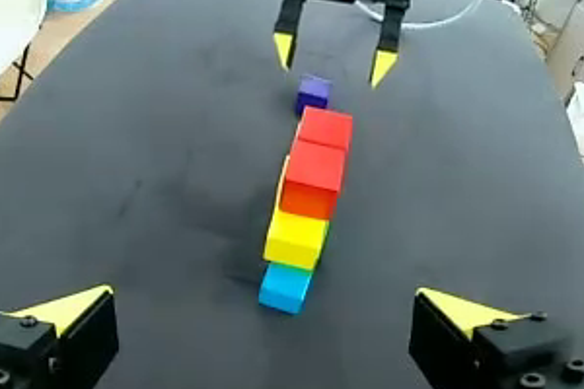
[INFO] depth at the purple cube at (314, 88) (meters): 0.42
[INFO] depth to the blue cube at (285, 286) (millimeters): 264
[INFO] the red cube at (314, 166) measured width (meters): 0.03
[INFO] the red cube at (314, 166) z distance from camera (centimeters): 22
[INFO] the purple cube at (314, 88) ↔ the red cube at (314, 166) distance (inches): 8
